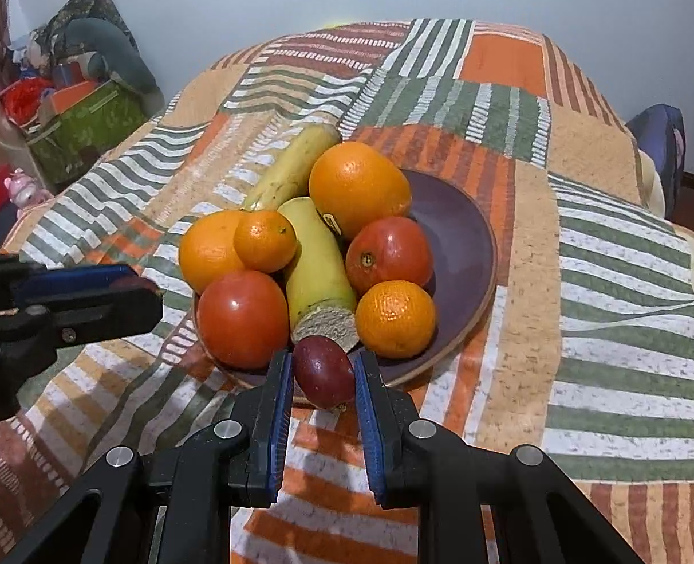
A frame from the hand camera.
1. Is the surface at (375, 224) farther from the camera than the surface at (88, 128), or is it the other way around?
The surface at (88, 128)
2. At what distance from the camera does the surface at (413, 348) appear? In m, please.
0.155 m
3. whats closer to the camera the surface at (177, 37) or the surface at (603, 308)
The surface at (603, 308)
4. Along the viewing direction, how far away is the surface at (478, 307)? In m, please.
0.166 m
5. What's the depth of the surface at (256, 215) in this frame? In m, please.
0.183 m
6. Measure the straight-line distance from the surface at (256, 215) to the surface at (478, 307). In m, please.
0.124 m
